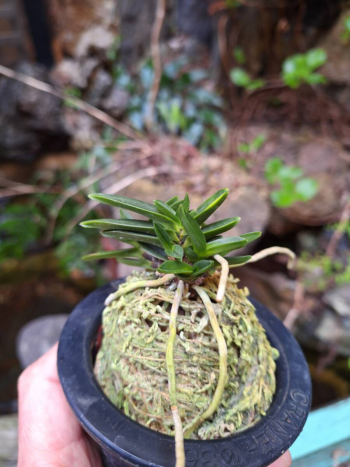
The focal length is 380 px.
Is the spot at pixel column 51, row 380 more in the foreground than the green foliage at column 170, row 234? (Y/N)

N.

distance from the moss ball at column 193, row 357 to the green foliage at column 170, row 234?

About 5.5 centimetres.

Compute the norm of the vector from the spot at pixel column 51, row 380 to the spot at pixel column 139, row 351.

I'd say 7.3 centimetres.

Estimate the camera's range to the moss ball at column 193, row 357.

About 16.8 centimetres.

